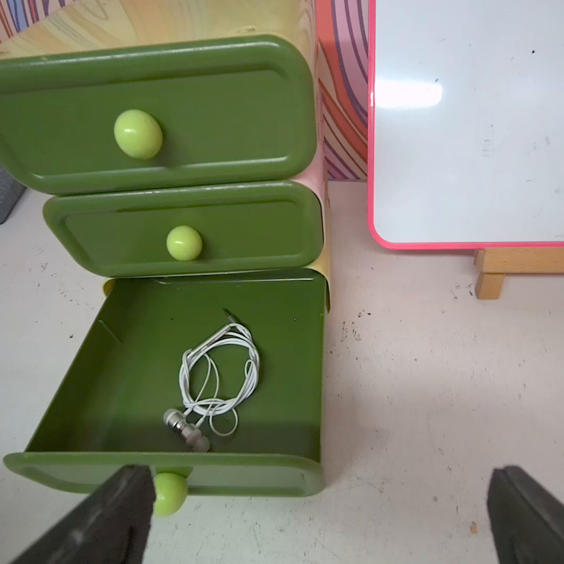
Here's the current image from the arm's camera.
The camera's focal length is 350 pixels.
wrist image vertical delta from the gripper's centerline to the drawer knob at [169, 492] ... Down by 5in.
distance camera to the drawer knob at [169, 492] ... 9in.
left/right shift for the drawer knob at [169, 492] ... Left by 4in.
